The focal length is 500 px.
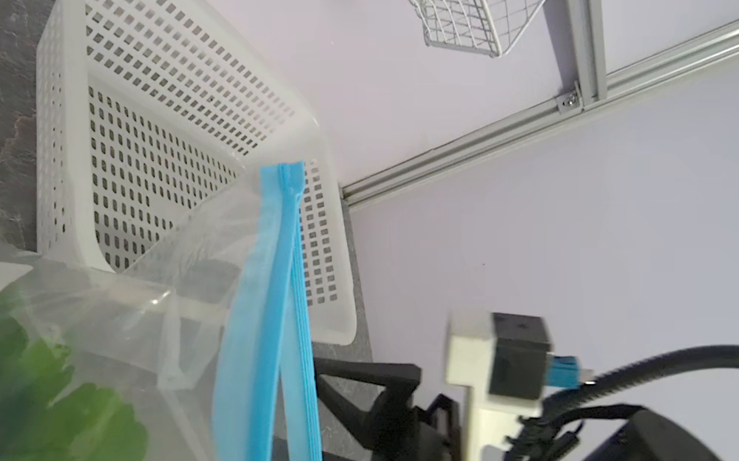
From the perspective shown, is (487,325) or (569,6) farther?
(569,6)

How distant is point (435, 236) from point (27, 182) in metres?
0.677

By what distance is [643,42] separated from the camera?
31.09 inches

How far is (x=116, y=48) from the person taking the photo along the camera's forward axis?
1.359 ft

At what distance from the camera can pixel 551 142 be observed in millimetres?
874

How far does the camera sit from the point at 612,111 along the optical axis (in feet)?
2.799

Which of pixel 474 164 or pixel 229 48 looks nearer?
pixel 229 48

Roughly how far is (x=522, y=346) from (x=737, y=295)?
62.2cm

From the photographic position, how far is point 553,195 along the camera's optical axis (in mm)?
854

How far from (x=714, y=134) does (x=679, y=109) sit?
0.053m

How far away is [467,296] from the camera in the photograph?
86.2 centimetres

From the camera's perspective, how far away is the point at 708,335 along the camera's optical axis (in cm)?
74.3

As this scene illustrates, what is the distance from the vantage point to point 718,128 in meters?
0.800

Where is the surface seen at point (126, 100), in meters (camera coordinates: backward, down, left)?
(-0.449, -0.114, 0.228)

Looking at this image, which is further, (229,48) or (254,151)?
(254,151)

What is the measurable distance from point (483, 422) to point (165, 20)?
378 millimetres

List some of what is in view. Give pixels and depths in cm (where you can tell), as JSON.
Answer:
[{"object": "white perforated basket", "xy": [154, 101], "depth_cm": 47.1}, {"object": "zipper", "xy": [268, 363]}]

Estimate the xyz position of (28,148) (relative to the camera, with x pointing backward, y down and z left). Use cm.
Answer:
(-34.1, -6.0, 25.6)
